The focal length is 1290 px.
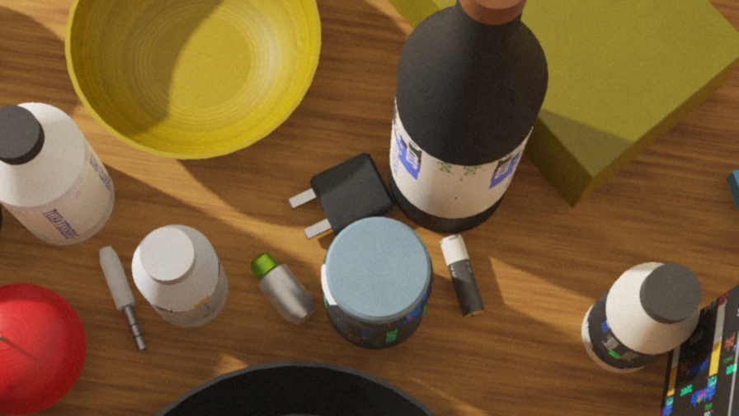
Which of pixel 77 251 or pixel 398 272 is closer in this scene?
pixel 398 272

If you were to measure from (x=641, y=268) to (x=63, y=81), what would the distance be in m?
0.392

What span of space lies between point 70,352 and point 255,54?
0.231 m

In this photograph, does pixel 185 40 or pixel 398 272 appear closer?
pixel 398 272

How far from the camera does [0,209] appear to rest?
0.818 metres

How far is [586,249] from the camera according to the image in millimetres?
818

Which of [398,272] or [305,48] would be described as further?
[305,48]

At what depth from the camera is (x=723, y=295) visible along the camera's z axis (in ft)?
2.264

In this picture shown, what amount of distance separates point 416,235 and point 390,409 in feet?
0.370

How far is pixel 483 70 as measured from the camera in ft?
1.964

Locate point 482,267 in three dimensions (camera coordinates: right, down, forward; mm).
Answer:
(72, 37, 815)

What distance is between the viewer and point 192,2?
2.799 ft

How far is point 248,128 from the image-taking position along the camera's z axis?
2.680ft

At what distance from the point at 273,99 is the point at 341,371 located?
0.609ft

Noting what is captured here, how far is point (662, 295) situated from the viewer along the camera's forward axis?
2.206 feet

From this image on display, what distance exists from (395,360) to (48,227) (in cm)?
22.5

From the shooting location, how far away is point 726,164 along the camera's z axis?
0.834 meters

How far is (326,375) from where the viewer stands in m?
0.758

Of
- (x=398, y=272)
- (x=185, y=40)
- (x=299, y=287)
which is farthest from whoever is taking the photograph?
(x=185, y=40)

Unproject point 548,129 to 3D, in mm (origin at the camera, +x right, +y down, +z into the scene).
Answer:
(106, -47, 763)

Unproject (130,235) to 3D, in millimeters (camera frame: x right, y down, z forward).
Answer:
(-151, 17, 818)

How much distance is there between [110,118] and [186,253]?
5.31 inches

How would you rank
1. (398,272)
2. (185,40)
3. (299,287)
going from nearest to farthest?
(398,272)
(299,287)
(185,40)
